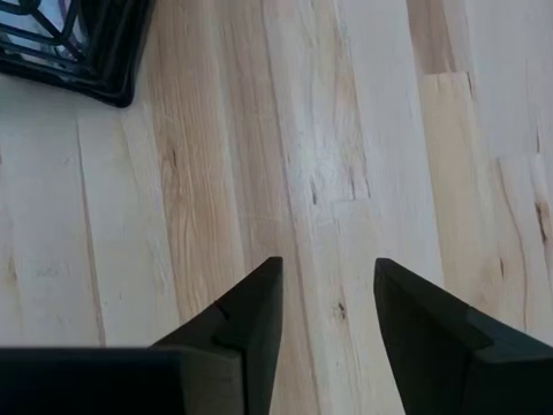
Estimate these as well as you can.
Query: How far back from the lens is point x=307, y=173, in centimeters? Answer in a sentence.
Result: I'd say 24.0cm.
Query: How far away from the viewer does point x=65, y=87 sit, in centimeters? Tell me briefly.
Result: Somewhere near 21.9cm.
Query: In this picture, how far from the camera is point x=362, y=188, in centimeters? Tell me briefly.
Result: Approximately 24.3cm.
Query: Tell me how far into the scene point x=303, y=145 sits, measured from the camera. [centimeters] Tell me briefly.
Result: Close to 24.0cm.
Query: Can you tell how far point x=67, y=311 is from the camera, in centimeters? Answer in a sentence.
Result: That's 22.4cm.
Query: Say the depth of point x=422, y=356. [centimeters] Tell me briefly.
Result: 7.1cm from the camera.
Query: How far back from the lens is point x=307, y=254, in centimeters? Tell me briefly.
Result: Maybe 23.9cm.
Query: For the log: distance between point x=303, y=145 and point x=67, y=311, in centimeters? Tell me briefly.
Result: Approximately 17.4cm.
